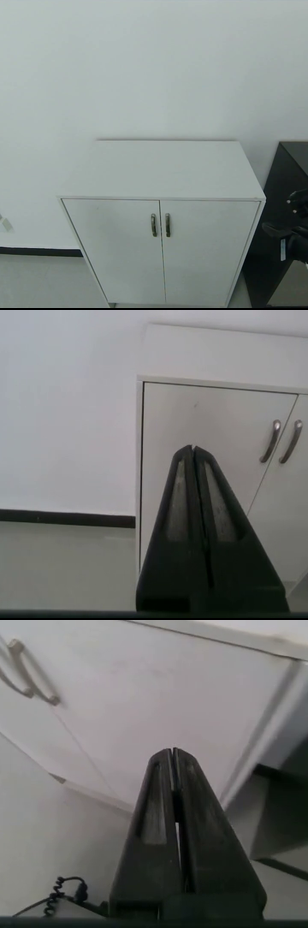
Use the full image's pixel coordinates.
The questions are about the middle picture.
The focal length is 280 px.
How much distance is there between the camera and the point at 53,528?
121.2cm

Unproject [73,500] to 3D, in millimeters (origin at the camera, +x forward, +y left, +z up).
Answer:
(1144, 327, -147)

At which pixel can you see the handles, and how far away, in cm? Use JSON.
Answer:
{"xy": [275, 441], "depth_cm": 53.9}

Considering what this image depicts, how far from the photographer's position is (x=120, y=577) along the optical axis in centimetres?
108.6

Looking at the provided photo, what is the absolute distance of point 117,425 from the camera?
2.965ft

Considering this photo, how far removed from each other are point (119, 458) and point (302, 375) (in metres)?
0.644

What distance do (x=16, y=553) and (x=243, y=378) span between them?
1.086 metres

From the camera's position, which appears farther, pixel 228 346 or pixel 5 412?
pixel 5 412

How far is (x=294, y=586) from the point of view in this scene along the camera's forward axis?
0.979 m

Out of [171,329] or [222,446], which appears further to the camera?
[171,329]

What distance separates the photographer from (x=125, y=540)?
1.190 metres

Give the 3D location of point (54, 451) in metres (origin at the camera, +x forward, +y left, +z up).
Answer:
(0.983, 0.344, 0.042)

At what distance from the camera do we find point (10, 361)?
0.785m

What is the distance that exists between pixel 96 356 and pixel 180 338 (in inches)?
9.94

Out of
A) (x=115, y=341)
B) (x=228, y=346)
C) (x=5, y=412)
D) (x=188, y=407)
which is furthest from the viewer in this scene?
(x=5, y=412)

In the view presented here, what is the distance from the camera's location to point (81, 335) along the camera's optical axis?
73.4 centimetres

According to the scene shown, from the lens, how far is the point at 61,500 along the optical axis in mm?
1145

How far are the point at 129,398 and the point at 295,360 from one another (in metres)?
0.447
